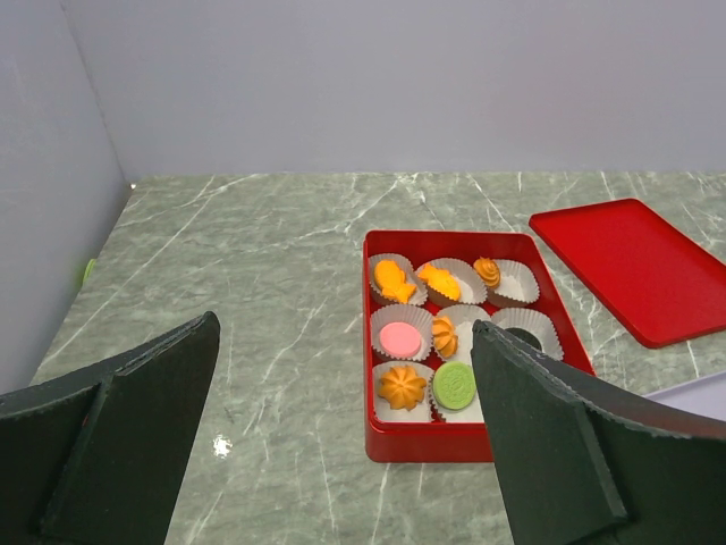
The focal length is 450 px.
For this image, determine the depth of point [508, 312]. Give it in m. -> 0.488
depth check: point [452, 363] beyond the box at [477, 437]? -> Yes
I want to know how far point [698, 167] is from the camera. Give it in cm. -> 78.2
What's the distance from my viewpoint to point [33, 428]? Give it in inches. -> 2.6
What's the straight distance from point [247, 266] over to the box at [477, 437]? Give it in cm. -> 34.3
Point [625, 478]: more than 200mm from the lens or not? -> No
